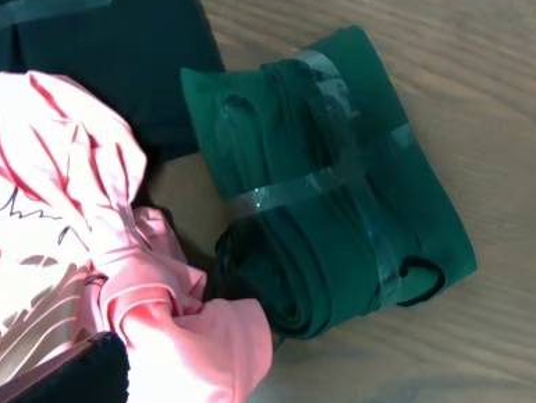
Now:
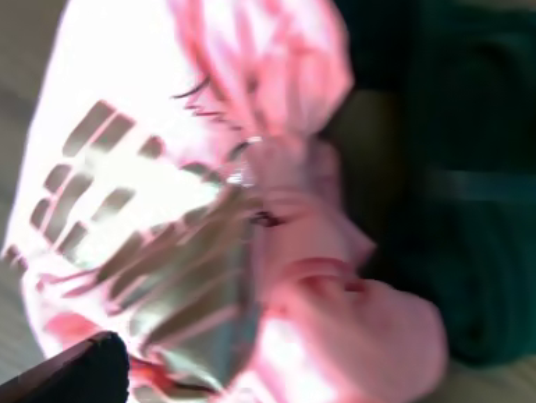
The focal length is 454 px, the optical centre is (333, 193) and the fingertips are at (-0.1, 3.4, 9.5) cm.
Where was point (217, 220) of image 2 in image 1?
[58, 294]
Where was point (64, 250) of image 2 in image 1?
out of view
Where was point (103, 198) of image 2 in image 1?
out of view
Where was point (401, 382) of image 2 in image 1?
[239, 367]
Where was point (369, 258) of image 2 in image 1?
[201, 284]
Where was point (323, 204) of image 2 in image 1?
[150, 253]
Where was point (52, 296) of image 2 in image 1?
out of view
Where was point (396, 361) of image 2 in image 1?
[231, 352]
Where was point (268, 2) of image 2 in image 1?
[55, 118]
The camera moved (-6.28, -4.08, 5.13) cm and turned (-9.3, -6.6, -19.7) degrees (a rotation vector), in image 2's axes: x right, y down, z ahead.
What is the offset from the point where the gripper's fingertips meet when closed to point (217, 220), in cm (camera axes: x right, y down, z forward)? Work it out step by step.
Match in image 1: (58, 294)
Lens distortion: small
Without the rotation = (58, 294) rotated by (9.3, 6.6, 19.7) degrees = (121, 134)
Shift in x = 121 - 217 = -96 px
Pixels from centre = 121 - 333 = -212 px
Depth = (focal length * move right - pixels from centre * move ahead) / shift = (454 * (-6.28) - (-212) * 5.13) / (-96) = (-2851.12 - (-1087.56)) / (-96) = -1763.56 / (-96) = 18.4 cm
Right of the camera = (x - centre x) * depth / focal length = (217 - 333) * 18.4 / 454 = -4.7 cm
Down from the camera = (y - centre y) * depth / focal length = (220 - 193) * 18.4 / 454 = 1.1 cm
Offset = (right, down, depth) - fingertips = (-4.7, 1.1, 18.4) - (-0.1, 3.4, 9.5) = (-4.6, -2.3, 8.9) cm
If I closed now, would that point be between the fingertips? no
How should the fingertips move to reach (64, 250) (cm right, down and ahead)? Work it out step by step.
Match in image 1: out of view, so can't triangulate
Depth: about 18.1 cm
Right of the camera = (x - centre x) * depth / focal length = (64 - 333) * 18.1 / 454 = -10.7 cm
Down from the camera = (y - centre y) * depth / focal length = (250 - 193) * 18.1 / 454 = 2.3 cm
Offset = (right, down, depth) - fingertips = (-10.7, 2.3, 18.1) - (-0.1, 3.4, 9.5) = (-10.6, -1.1, 8.6) cm
If I closed now, would that point be between the fingertips? no
